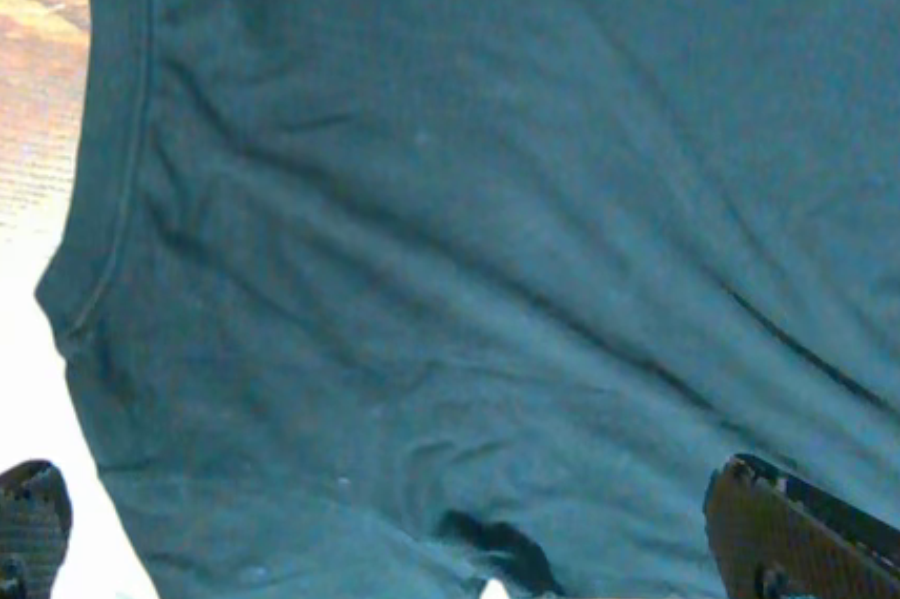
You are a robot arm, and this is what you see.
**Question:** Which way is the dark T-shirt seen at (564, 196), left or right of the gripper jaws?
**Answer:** Right.

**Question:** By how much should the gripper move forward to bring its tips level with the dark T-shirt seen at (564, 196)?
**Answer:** Approx. 20.6 cm.

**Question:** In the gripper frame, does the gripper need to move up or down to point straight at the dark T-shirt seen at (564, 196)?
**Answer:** Down.

